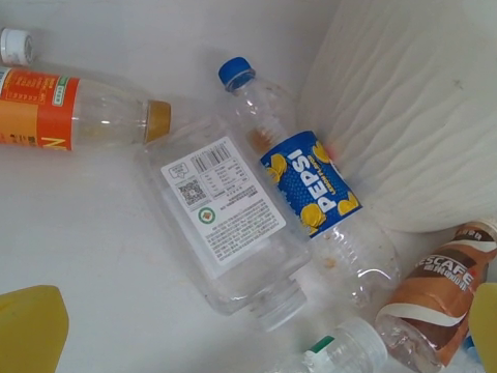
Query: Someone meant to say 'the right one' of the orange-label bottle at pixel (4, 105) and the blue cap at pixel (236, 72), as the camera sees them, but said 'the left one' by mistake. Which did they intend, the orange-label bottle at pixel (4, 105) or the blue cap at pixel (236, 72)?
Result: the blue cap
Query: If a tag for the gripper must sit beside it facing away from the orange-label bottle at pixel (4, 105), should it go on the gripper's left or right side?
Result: right
